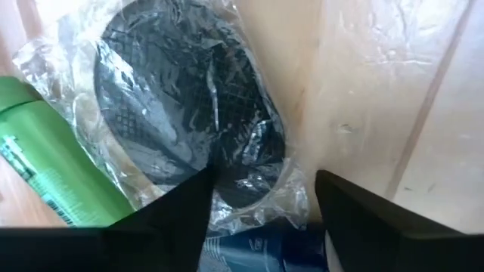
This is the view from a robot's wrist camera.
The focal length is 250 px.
**Find: distance between gripper tips and the green bottle at (41, 149). (Unit: centimetres) Roughly is fine.**
11 cm.

